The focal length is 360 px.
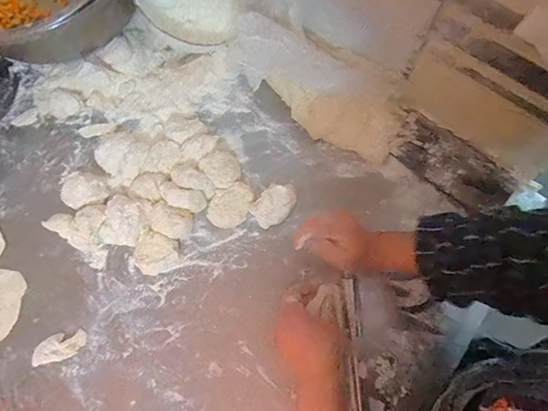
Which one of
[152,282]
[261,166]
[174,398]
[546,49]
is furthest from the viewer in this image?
[261,166]

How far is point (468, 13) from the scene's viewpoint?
416 millimetres

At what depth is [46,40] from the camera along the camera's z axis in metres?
0.545

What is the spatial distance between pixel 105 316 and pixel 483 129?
632 millimetres

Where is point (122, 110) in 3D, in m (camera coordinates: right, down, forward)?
(-0.246, -0.154, 0.588)

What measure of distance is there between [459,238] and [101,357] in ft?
1.513

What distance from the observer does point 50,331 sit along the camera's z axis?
48.1cm

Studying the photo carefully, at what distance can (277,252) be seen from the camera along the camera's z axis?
20.26 inches

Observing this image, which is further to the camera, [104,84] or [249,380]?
[104,84]

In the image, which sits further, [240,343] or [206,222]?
[206,222]

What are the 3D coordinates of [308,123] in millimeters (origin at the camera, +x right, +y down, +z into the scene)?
(54, -126, 561)

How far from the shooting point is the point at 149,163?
1.715 ft

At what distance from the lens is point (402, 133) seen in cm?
56.4

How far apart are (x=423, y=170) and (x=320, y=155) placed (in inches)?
6.19

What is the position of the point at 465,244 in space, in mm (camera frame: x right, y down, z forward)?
(203, 41, 383)

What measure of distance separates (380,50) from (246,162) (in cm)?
25.7

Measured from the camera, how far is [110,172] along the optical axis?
1.806ft

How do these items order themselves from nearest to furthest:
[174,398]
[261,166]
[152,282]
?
[174,398], [152,282], [261,166]

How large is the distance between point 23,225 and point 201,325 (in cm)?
29.8

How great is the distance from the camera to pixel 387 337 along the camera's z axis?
1.588 feet

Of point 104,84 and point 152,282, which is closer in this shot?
point 152,282

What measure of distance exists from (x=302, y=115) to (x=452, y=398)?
418 mm

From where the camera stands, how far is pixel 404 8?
463 mm
